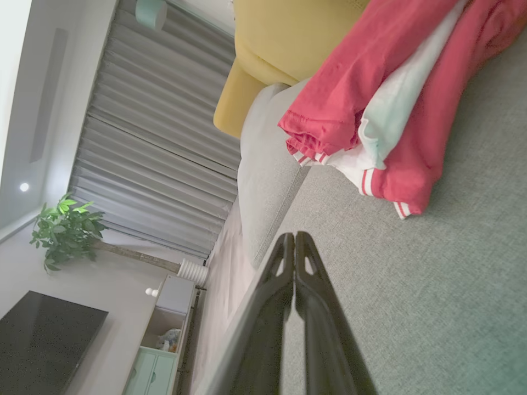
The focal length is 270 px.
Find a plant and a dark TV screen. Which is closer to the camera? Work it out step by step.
Plant: pixel (67, 231), depth ≈ 279.6 cm
Dark TV screen: pixel (23, 340), depth ≈ 202.2 cm
Compare the depths: 202.2 < 279.6
Closer to the camera: dark TV screen
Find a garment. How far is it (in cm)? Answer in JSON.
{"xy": [390, 109], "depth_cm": 16.4}
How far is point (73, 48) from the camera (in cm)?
286.1
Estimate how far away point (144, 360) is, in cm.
211.5
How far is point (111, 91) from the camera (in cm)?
313.3
